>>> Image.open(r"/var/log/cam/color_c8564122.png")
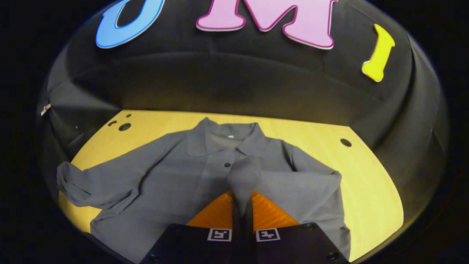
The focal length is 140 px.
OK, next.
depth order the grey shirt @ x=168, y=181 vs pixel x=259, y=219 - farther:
the grey shirt @ x=168, y=181
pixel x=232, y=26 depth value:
25 centimeters
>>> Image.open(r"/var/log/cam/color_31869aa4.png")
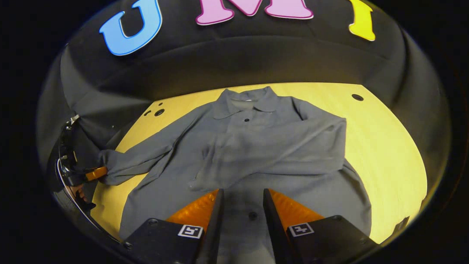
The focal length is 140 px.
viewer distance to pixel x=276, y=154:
26 centimeters
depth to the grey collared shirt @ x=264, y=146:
30 centimeters
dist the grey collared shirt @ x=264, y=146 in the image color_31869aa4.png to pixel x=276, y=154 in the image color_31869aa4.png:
4 centimeters
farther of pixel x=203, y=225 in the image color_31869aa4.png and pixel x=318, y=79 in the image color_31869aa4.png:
pixel x=318, y=79 in the image color_31869aa4.png
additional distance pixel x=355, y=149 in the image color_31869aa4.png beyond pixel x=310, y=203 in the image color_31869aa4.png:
6 centimeters
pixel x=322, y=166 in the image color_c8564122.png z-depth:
28 centimeters
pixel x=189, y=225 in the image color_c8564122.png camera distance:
7 centimeters
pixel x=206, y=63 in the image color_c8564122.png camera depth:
34 centimeters
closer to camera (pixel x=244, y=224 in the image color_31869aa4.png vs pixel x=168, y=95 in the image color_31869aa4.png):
pixel x=244, y=224 in the image color_31869aa4.png
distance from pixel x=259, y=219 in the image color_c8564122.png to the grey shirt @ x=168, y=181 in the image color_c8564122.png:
24 centimeters
